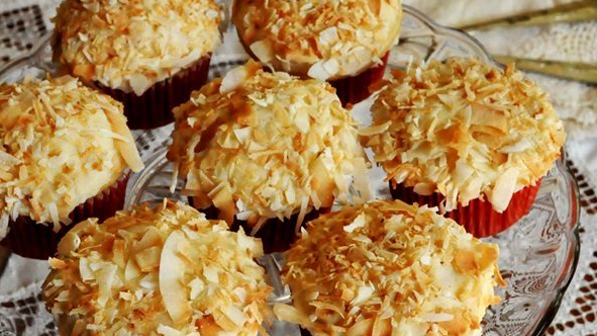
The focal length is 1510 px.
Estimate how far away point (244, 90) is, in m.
0.670
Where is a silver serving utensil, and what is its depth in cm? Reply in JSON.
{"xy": [551, 14], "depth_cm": 82.9}
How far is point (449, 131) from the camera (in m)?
0.653
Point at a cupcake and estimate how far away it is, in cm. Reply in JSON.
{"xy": [387, 296], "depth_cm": 60.0}
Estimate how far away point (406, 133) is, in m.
0.659
